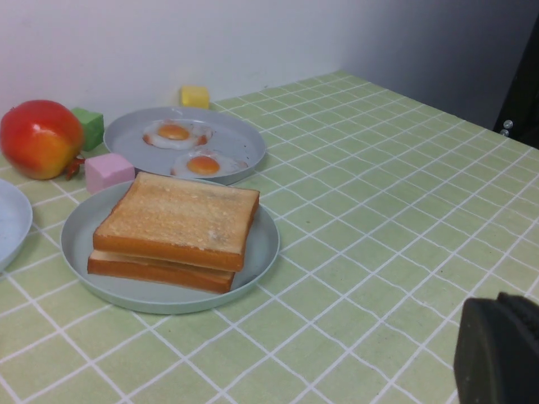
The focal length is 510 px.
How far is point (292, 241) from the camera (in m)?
0.50
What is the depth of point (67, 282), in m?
0.41
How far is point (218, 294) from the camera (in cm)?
41.6
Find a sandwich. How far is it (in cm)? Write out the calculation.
Location: (171, 234)
Opposite edges: (104, 220), (245, 243)
Apparent span = sqrt((245 - 104)**2 + (243 - 220)**2) = 143 px
Physical span ~ 11.3 cm
Distance = focal length * physical span / apparent span = 510 * 11.3 / 143 = 40.3 cm
